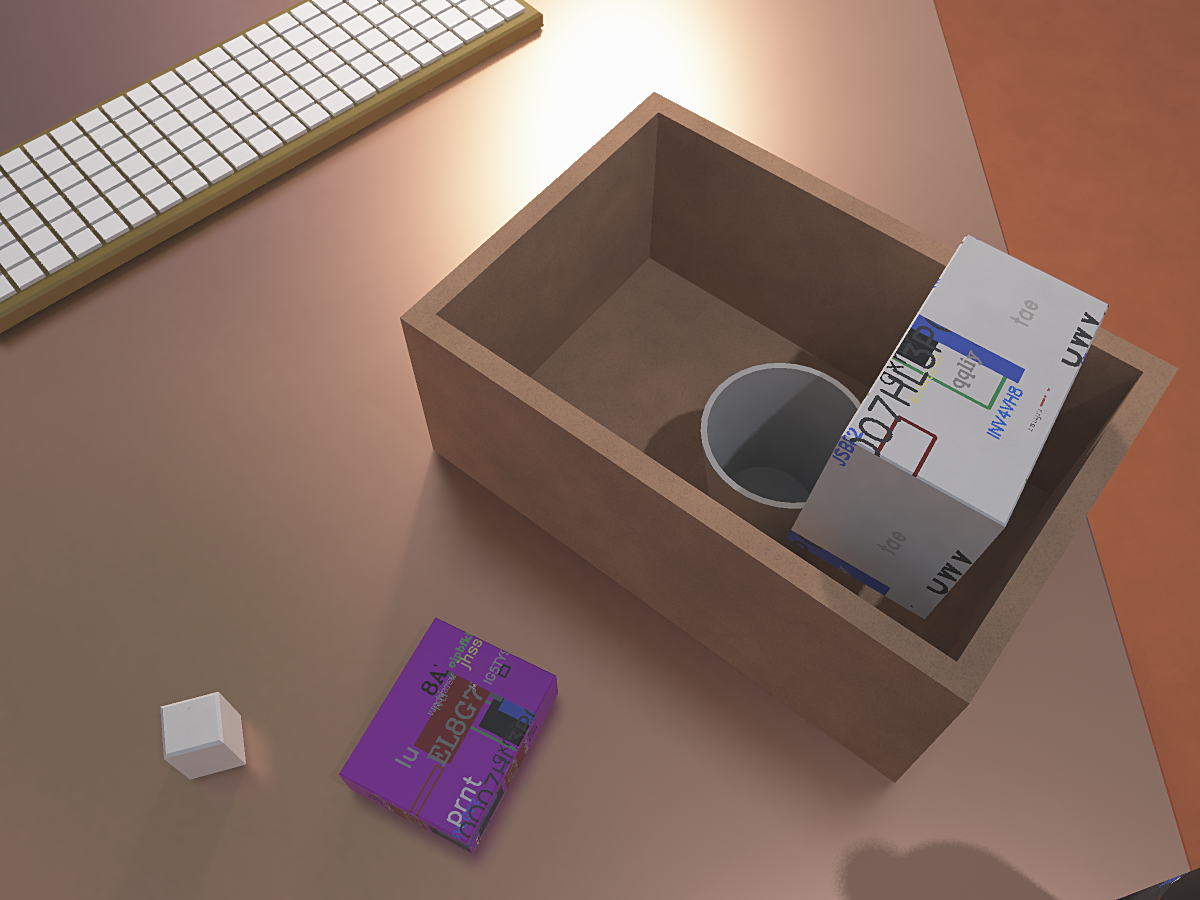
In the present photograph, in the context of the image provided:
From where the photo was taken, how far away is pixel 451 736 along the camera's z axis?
0.494 meters

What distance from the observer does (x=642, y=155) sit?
590mm

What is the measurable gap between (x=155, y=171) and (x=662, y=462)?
0.387m

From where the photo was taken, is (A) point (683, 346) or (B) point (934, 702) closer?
(B) point (934, 702)

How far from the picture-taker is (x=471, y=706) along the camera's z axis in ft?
1.645

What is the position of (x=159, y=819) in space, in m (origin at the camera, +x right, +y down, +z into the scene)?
(-0.206, 0.173, 0.502)

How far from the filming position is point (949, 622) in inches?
21.67

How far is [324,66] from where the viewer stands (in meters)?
0.750

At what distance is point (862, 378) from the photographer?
2.047 feet

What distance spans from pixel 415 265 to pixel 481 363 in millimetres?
212

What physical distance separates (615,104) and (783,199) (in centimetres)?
23.9

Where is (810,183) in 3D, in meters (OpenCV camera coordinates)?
(0.108, -0.137, 0.550)

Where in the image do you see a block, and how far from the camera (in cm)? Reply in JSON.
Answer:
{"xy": [202, 735], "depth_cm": 48.3}

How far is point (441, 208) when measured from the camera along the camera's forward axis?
0.703m

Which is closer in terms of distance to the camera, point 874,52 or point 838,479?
point 838,479

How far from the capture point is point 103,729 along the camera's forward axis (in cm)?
52.4

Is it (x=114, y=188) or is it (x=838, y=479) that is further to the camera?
(x=114, y=188)

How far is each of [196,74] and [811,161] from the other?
43.0 centimetres
